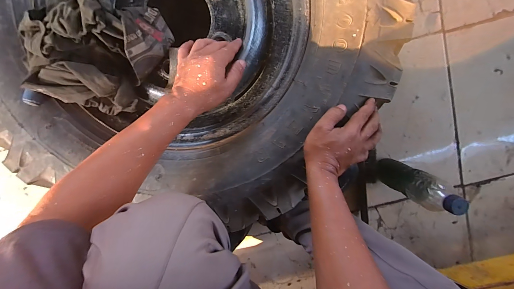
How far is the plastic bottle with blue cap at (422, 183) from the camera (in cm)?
49.4
